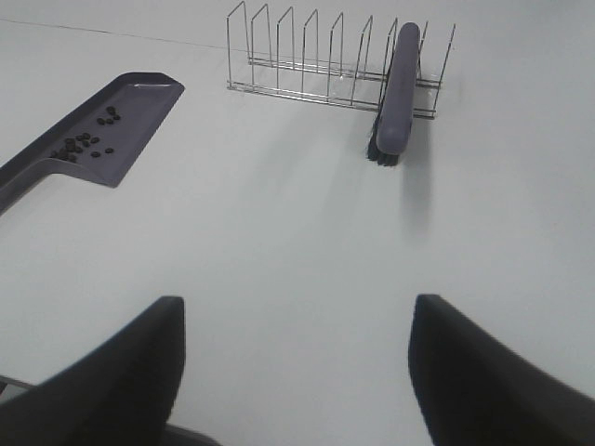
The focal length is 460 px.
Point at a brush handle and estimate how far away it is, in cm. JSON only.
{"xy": [395, 120], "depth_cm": 41.0}
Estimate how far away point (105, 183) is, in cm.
53.5
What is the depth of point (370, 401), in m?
0.37
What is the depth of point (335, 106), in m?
0.66
